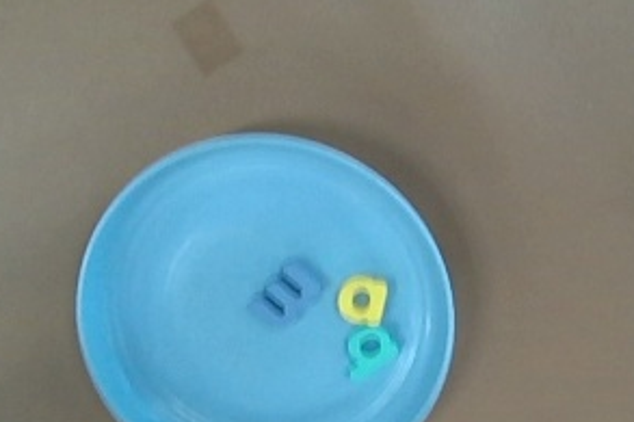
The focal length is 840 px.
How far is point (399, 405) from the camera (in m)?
0.467
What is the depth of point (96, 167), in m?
0.438
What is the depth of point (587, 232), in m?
0.445
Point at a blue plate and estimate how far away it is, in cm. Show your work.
Position in the image: (223, 351)
Edge pixels: (78, 314), (453, 314)
Apparent size = 453 - 78 = 375 px
True size: about 19.6 cm
Distance from the camera = focal length * true size / apparent size = 840 * 19.6 / 375 = 43.9 cm
